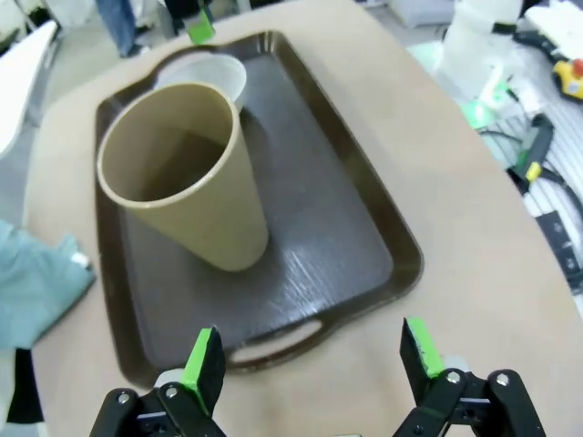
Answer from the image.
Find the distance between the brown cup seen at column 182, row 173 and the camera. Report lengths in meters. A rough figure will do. Depth: 0.24 m.
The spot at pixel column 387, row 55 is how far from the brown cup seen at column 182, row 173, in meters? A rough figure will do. roughly 0.35 m
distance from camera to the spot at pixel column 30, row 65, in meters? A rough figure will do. Roughly 0.64 m.
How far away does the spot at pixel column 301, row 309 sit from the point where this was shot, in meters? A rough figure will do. Roughly 0.28 m from the viewpoint.
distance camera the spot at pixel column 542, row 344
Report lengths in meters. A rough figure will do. Approximately 0.24 m.
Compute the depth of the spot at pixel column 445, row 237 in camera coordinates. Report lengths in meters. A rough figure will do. I'd estimate 0.30 m.
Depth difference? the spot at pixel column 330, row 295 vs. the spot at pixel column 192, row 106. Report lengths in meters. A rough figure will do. 0.09 m, approximately.
